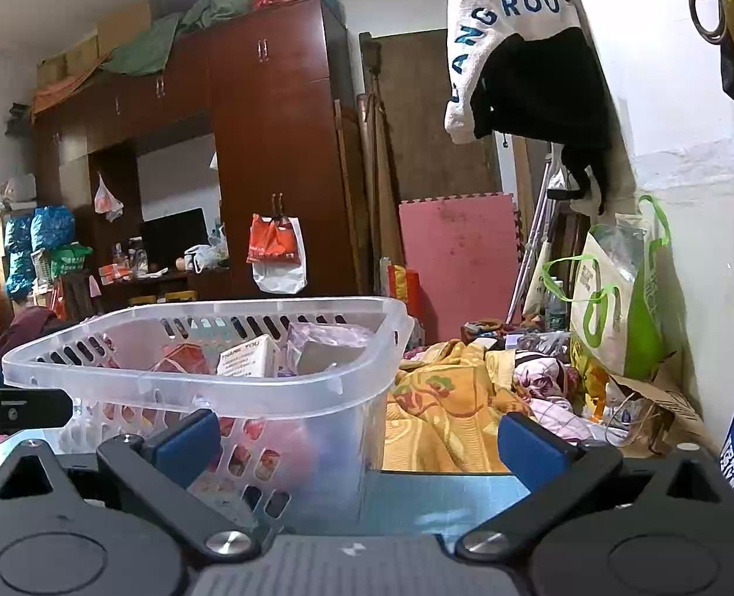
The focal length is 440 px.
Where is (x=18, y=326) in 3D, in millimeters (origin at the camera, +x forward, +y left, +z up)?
(1038, 1079, -80)

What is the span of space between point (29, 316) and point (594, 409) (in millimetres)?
1646

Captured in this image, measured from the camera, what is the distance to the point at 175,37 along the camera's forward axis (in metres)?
2.301

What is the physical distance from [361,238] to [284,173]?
0.571 m

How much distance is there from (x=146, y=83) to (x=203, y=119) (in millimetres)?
530

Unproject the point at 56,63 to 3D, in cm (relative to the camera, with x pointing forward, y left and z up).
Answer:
(255.0, 255.6, 197.5)

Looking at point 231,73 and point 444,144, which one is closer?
point 231,73

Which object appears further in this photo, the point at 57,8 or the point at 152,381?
the point at 57,8

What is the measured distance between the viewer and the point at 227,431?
200mm

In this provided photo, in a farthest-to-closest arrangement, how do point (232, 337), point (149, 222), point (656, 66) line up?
point (149, 222)
point (656, 66)
point (232, 337)

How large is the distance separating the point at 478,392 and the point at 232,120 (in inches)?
86.67

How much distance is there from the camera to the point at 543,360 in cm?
91.7

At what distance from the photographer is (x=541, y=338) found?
1261mm

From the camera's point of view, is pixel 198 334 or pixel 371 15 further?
pixel 371 15

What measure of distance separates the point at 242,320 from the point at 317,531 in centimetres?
20.3

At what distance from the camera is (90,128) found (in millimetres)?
2582

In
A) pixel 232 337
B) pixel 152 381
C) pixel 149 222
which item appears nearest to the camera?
pixel 152 381

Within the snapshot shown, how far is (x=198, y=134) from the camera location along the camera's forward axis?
2.794 meters

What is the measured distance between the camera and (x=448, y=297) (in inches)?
104.15

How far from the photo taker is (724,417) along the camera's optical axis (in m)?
0.542

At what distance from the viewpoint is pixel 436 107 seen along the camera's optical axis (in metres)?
2.571

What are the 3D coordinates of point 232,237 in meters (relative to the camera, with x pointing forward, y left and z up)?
(2.496, 0.793, 0.359)

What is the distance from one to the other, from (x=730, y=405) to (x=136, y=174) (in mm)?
3722
